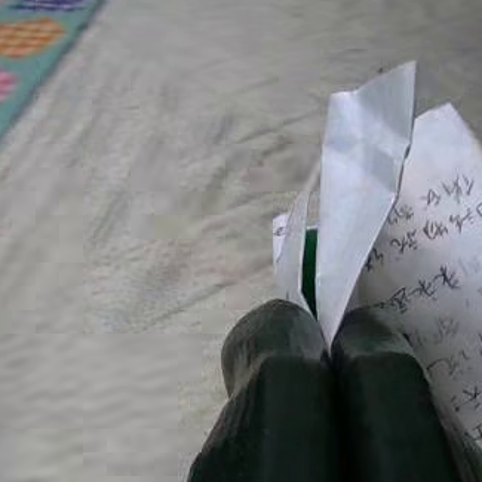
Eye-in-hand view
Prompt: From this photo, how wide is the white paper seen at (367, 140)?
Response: That'd be about 1.2 cm.

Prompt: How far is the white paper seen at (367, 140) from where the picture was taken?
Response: I'd estimate 9.7 cm.

